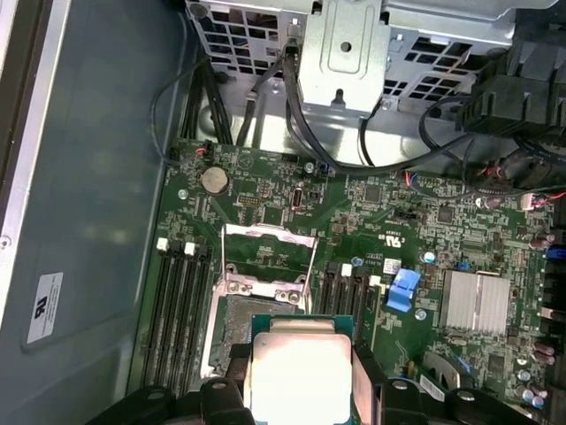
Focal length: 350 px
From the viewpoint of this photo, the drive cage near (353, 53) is 0.197 m away.
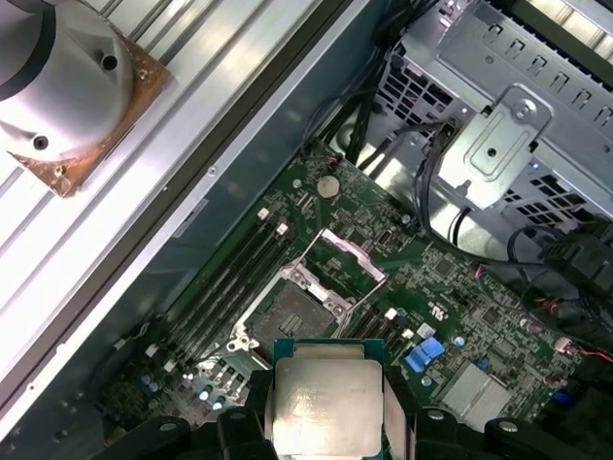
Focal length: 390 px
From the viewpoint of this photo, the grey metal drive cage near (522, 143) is 0.261 m away.
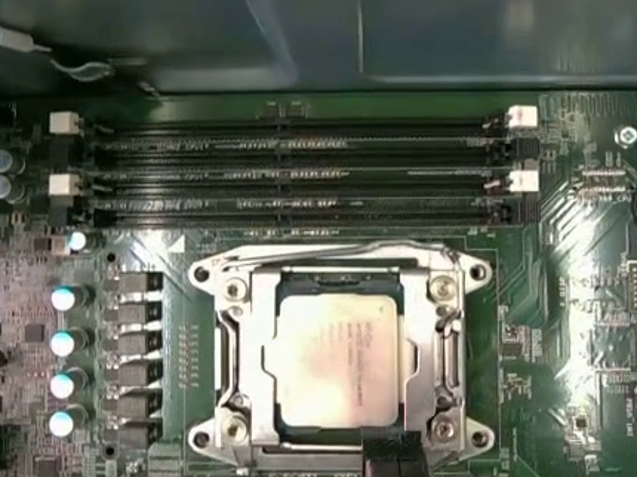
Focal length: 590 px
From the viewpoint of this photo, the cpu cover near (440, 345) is 0.191 m away.
